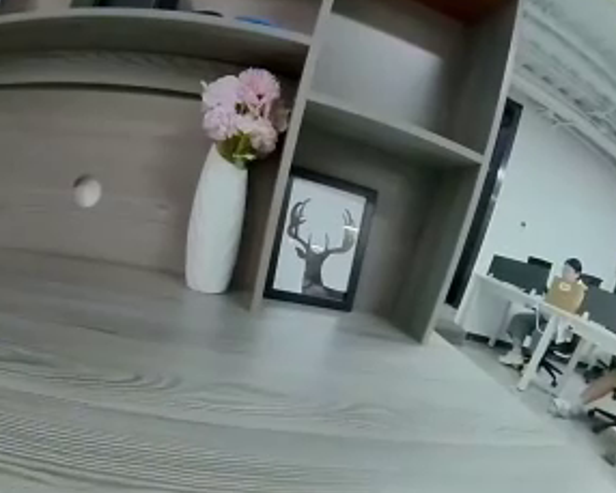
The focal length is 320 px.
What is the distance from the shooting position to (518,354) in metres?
2.821

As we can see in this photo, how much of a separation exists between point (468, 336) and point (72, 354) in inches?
149.48

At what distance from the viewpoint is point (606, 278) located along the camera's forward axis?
134.09 inches

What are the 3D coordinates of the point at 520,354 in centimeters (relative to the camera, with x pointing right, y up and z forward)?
(216.6, -96.8, 281.7)

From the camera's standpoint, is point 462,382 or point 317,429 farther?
point 462,382

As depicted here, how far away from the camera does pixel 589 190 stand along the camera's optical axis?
3.288 meters

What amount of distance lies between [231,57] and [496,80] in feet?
1.191

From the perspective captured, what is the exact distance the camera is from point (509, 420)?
0.865 feet

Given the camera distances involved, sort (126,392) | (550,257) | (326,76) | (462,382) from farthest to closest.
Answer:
(550,257) → (326,76) → (462,382) → (126,392)

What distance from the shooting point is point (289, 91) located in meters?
0.485

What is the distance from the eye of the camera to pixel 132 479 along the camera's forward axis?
4.59 inches

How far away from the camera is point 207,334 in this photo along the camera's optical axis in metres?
0.310

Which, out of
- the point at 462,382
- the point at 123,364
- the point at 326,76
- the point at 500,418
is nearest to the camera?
the point at 123,364

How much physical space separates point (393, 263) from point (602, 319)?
2.230 metres

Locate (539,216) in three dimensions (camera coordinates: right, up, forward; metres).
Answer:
(2.538, 0.470, 3.286)

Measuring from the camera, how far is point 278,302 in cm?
48.7

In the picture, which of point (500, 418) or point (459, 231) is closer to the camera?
point (500, 418)

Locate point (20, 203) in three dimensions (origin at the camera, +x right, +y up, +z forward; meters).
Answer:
(-0.475, 0.104, 0.462)

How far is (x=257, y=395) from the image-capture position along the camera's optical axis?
220 millimetres

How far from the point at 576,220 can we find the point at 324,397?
440.7cm

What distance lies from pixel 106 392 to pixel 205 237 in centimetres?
27.9

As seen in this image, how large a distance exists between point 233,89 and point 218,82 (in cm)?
2.0

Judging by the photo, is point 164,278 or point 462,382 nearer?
point 462,382
